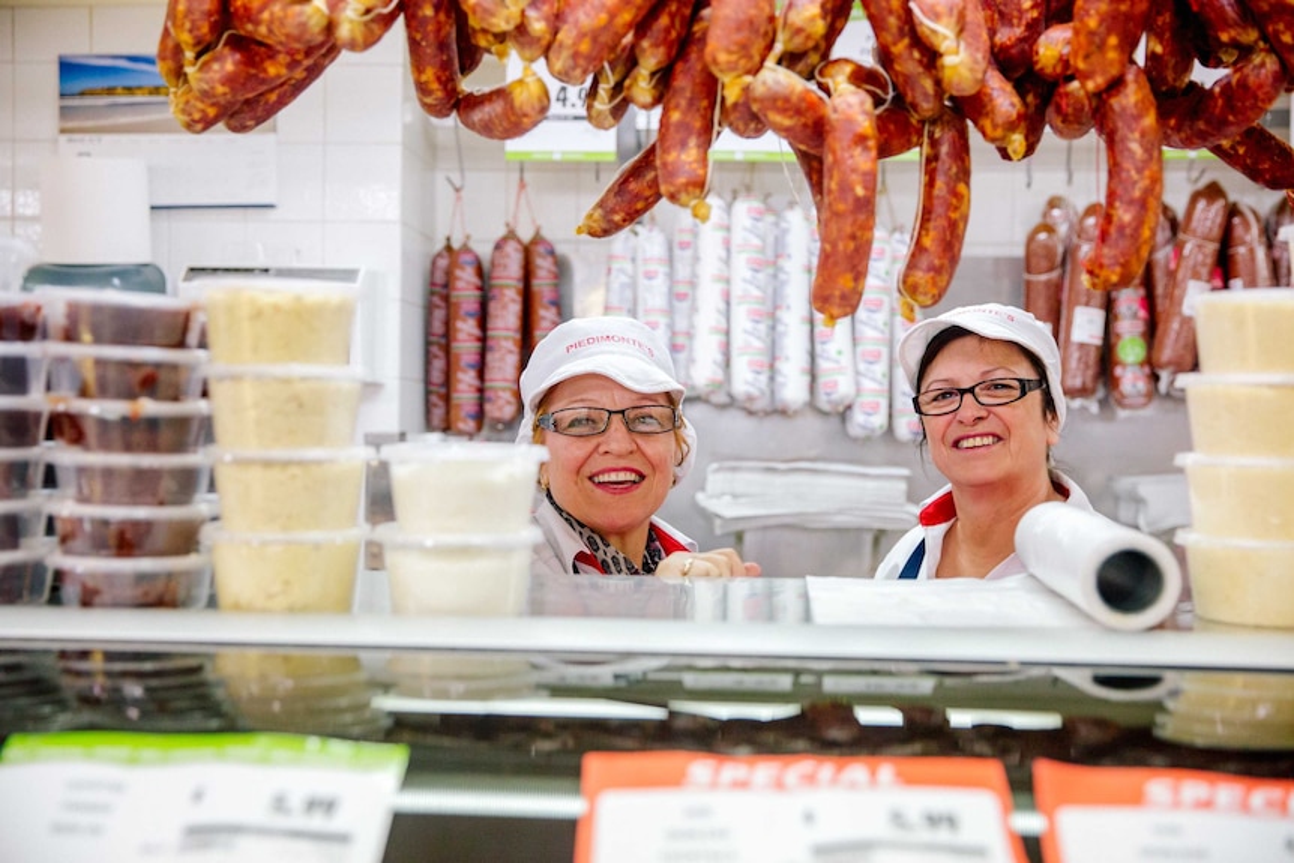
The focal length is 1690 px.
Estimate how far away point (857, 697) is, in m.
0.782
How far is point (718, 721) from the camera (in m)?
0.766
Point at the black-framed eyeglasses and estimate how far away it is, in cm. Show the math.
Location: (604, 420)
Opposite edges: (536, 422), (680, 417)
Size in pixels = √((680 − 536)² + (422 − 417)²) = 144 px
Real size ≈ 13.8 cm
Depth = focal length × real size ÷ size in pixels = 1690 × 13.8 ÷ 144 = 162.0 cm
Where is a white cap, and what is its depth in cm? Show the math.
Location: (607, 360)
Opposite edges: (530, 356), (686, 390)
Size in pixels = √((686 − 530)² + (390 − 356)²) = 160 px
Real size ≈ 15.4 cm
Depth = focal length × real size ÷ size in pixels = 1690 × 15.4 ÷ 160 = 162.7 cm
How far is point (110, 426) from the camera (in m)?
0.842
